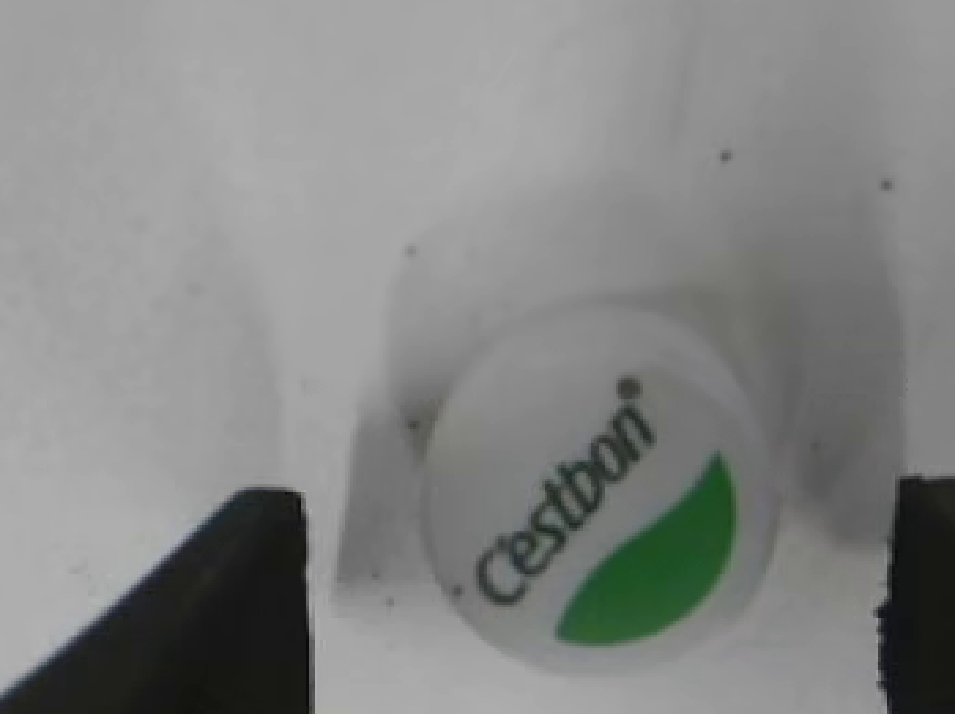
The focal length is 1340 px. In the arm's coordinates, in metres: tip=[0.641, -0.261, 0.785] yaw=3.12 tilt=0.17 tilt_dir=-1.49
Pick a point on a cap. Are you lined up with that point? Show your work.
Cap: pixel (597, 510)
Spot straight below the gripper: (607, 587)
Gap right in the picture ≈ -0.001 m
Gap up in the picture ≈ 0.013 m
Picture right, in the arm's axes = (cos(yaw), sin(yaw)) = (cos(3.12), sin(3.12)) = (-1.000, 0.022)
Picture up, in the arm's axes = (-sin(yaw), cos(yaw)) = (-0.022, -1.000)
Move = gap right × picture right + gap up × picture up = -0.001 × (-1.000, 0.022) + 0.013 × (-0.022, -1.000) = (0.001, -0.013) m
Goal = tip + move = (0.641, -0.261) + (0.001, -0.013) = (0.642, -0.274) m
Distance to move = √(0.001² + (-0.013)²) = 0.013 m
Lined up (within 0.02 m)? 0.013 < 0.02, so yes
